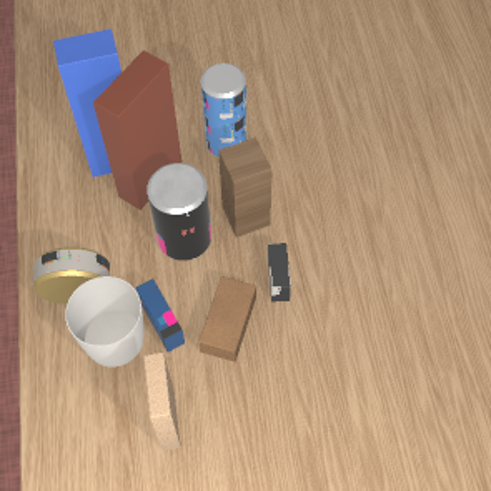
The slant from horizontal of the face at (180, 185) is 0 degrees.
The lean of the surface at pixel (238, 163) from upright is 90 degrees.
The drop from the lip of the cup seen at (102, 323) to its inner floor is 7.6 centimetres.
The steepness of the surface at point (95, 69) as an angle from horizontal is 90 degrees.
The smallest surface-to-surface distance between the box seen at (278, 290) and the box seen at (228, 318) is 1.7 centimetres.
